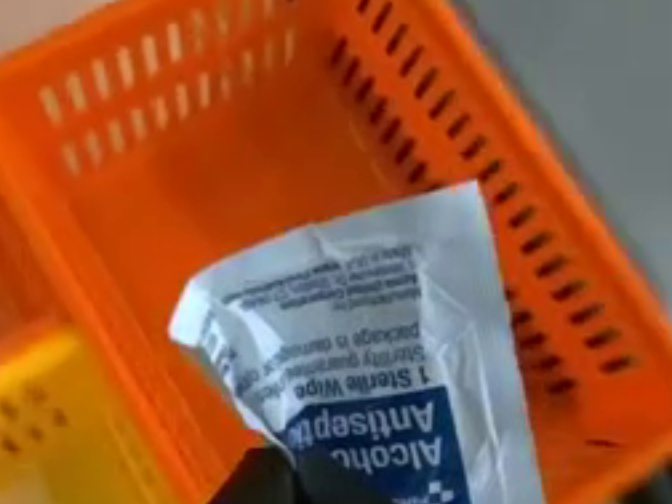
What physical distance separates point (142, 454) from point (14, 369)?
34mm

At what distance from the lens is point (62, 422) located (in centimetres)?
21.1

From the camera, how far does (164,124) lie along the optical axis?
245 millimetres

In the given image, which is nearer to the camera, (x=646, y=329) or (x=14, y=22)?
(x=646, y=329)

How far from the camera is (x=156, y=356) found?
23.2 cm

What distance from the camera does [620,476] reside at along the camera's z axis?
188 millimetres

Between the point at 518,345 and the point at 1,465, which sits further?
the point at 518,345

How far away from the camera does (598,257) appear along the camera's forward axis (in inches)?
8.15

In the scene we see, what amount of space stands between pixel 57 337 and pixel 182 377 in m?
0.058

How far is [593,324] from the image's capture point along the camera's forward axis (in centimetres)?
21.7

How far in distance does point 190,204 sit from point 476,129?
3.16 inches

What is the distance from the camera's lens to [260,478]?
0.093m

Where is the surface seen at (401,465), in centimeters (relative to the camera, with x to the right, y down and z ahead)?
(0.8, 2.8, 11.2)

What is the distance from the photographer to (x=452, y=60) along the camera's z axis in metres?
0.217

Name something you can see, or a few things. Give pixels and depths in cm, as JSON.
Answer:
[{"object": "orange baskets", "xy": [494, 148], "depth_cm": 21.9}]

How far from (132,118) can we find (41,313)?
6.5 centimetres

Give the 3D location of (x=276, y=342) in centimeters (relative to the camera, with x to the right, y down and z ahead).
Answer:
(-0.8, 1.2, 11.4)

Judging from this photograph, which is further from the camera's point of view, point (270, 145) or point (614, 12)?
point (614, 12)
